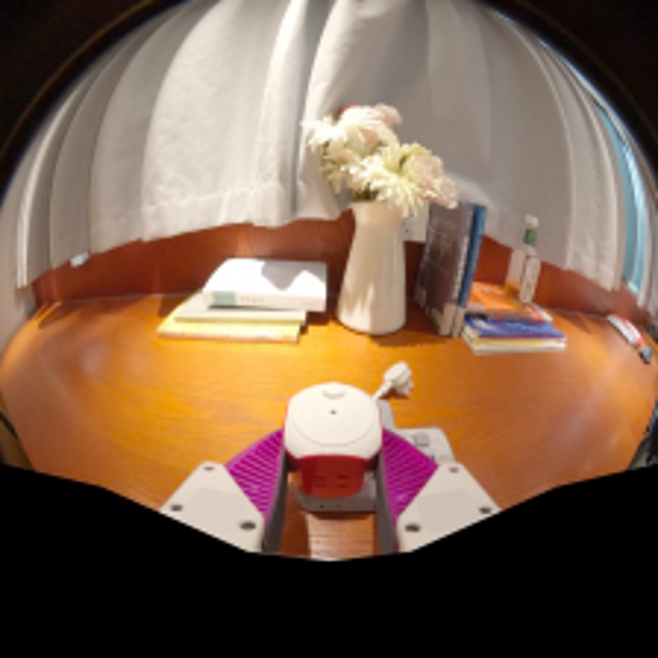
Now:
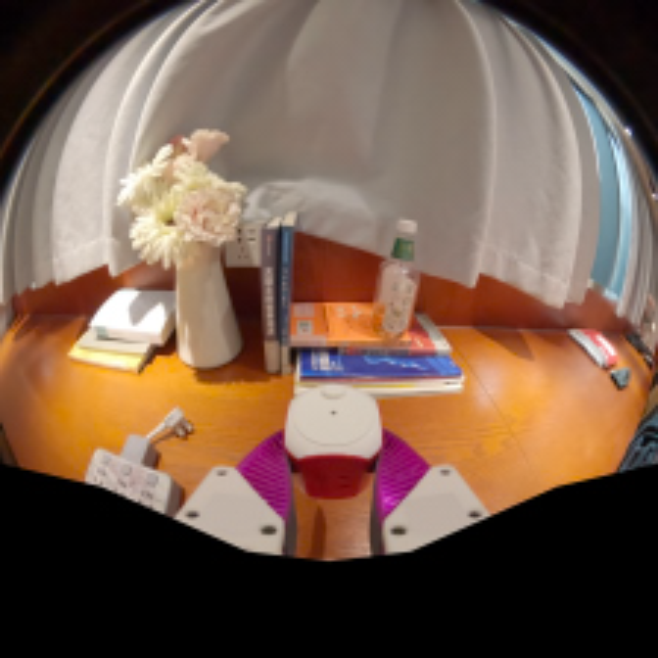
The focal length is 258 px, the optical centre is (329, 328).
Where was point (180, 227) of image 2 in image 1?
[419, 182]
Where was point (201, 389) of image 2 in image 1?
[388, 352]
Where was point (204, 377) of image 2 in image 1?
[383, 342]
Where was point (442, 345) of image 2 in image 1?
[546, 315]
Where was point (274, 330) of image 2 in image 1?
[458, 294]
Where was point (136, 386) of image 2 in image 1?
[300, 355]
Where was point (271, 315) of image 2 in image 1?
[459, 279]
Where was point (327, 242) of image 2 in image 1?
hidden
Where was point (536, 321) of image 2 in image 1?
[586, 306]
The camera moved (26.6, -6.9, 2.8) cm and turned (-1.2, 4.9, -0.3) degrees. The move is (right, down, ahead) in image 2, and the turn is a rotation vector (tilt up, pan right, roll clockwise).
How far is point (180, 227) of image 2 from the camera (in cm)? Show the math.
Match in image 1: (419, 182)
Lens distortion: too large to triangulate
Estimated depth ≈ 24.7 cm
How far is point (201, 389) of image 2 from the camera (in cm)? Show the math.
Match in image 1: (388, 352)
Lens distortion: too large to triangulate
Estimated depth ≈ 37.1 cm
